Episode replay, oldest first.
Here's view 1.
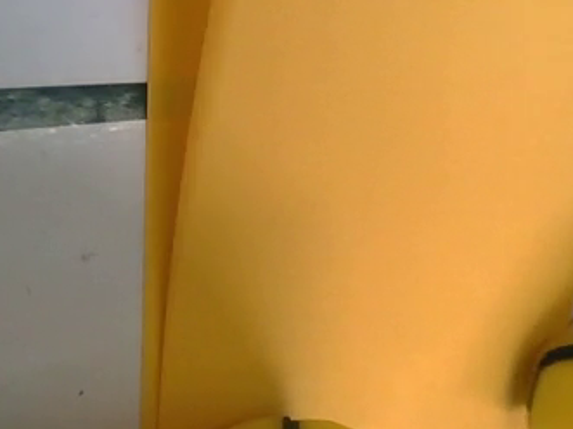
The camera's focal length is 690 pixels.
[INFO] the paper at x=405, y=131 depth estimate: 10.0 centimeters
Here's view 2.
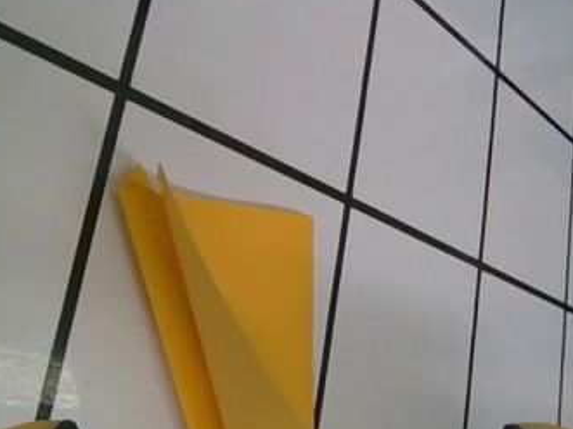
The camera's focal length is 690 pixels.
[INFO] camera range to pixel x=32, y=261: 16.4 centimeters
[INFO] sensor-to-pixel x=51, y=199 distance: 16.9 centimeters
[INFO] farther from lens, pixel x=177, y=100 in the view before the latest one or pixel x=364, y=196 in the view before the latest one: pixel x=364, y=196 in the view before the latest one
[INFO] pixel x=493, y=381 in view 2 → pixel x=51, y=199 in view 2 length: 23.5 centimeters
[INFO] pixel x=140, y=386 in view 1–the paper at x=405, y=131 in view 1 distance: 5.1 centimeters
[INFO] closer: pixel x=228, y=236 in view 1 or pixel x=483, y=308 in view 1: pixel x=228, y=236 in view 1
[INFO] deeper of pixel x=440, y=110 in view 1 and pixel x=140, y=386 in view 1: pixel x=440, y=110 in view 1
